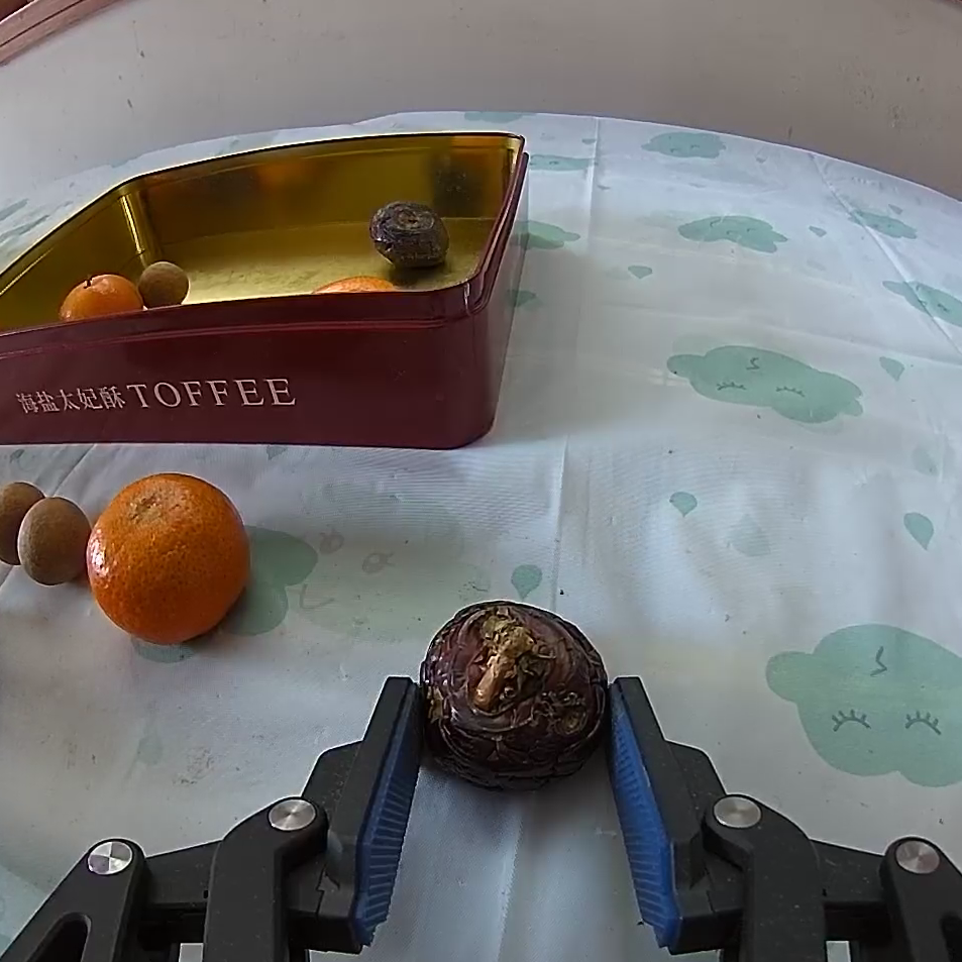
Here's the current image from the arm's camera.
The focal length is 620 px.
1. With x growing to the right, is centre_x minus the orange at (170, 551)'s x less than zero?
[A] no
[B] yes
[A]
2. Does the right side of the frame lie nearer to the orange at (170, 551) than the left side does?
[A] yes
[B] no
[B]
